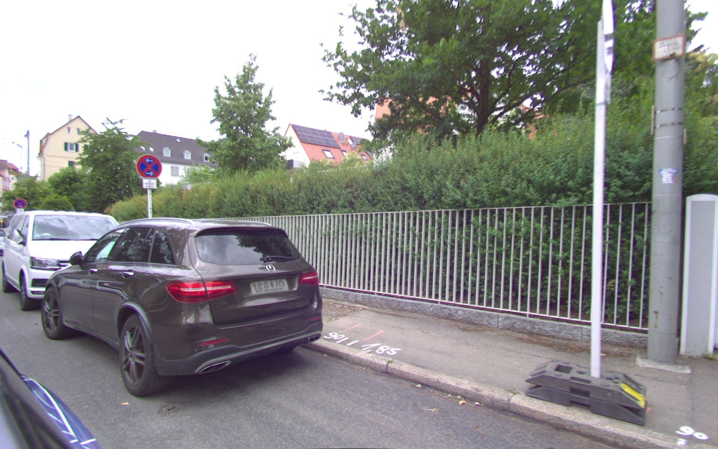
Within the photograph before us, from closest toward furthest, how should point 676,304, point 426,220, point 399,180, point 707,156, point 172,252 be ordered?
point 172,252, point 707,156, point 676,304, point 426,220, point 399,180

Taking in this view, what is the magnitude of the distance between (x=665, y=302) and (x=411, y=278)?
10.7 feet

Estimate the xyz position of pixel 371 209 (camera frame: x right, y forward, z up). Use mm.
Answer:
(332, 6890, 243)

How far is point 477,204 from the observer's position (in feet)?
17.9

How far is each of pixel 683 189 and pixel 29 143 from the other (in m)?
40.7

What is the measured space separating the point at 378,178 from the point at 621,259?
3.92 metres

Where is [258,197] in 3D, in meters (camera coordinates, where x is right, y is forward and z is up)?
(-2.36, 9.33, 0.62)

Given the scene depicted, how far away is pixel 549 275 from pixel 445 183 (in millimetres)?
1930

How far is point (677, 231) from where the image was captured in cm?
361

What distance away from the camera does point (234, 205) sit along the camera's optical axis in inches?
380

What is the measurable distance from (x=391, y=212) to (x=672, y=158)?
12.9 feet

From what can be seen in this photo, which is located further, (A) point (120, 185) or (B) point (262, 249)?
(A) point (120, 185)

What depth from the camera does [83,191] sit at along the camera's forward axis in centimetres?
3486

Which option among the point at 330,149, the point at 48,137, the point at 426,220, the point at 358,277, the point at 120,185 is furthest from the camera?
the point at 48,137

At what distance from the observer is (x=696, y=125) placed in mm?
3725

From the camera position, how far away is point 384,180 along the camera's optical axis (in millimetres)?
6934

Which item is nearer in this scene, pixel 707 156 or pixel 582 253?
pixel 707 156

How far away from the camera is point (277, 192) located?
346 inches

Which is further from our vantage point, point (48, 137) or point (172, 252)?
point (48, 137)

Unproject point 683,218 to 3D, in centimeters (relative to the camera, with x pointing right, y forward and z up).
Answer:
(320, 361, 5)

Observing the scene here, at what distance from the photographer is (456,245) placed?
241 inches

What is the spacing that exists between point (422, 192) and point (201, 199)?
7801 millimetres

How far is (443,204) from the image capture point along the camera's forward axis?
5.99 m
